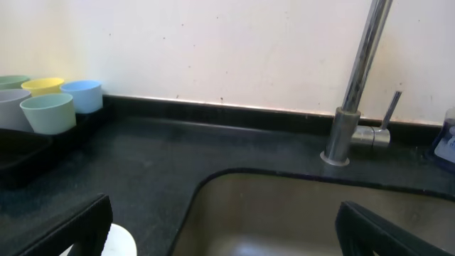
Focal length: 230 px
Operator: After exchanging the two side halves of this picture, would the left half contain the faucet located at (x=348, y=134)?
Robot: Yes.
Operator: To close the sideways distance to the faucet located at (x=348, y=134), should the arm shift right or left as seen by the wrist camera?
Robot: Right.
